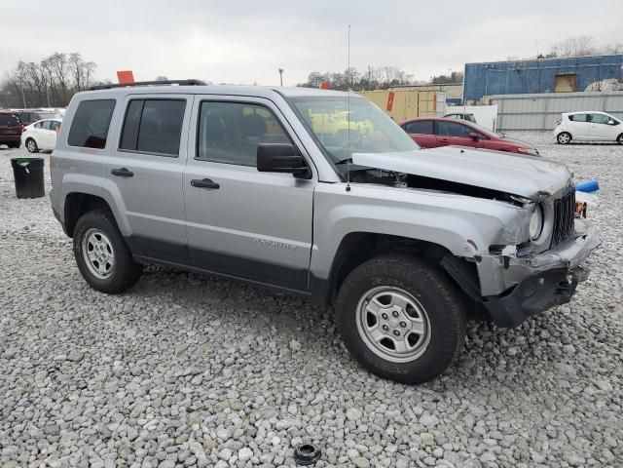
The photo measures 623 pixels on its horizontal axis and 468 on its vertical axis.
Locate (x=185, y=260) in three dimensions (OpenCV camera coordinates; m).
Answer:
(-1.07, 0.23, 4.42)

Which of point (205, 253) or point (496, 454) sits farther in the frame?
point (205, 253)

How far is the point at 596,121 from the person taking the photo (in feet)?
74.2

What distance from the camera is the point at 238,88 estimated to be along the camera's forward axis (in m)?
4.11

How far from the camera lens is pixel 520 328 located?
4.27 metres

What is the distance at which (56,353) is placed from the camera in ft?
13.1

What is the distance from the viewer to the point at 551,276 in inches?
127

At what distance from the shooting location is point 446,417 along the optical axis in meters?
3.14

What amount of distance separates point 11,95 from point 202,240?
75.2 metres

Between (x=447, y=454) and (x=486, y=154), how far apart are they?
242 centimetres

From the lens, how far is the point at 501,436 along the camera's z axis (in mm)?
2959

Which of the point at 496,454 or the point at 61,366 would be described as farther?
the point at 61,366

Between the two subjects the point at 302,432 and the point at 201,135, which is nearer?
the point at 302,432

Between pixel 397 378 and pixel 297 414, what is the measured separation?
28.5 inches

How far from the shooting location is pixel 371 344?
11.6 ft

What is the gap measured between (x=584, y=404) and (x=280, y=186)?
242 centimetres

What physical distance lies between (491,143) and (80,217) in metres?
11.4

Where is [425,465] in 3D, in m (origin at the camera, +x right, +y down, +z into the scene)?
(0.60, 1.22, 2.74)

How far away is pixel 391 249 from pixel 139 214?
230cm

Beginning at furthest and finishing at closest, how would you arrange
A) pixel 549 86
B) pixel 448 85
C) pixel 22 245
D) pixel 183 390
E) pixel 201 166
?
pixel 448 85
pixel 549 86
pixel 22 245
pixel 201 166
pixel 183 390

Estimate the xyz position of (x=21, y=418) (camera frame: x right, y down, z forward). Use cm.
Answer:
(-178, 113, 319)

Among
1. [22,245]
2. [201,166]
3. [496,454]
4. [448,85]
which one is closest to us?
[496,454]

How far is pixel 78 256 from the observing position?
5.15 m
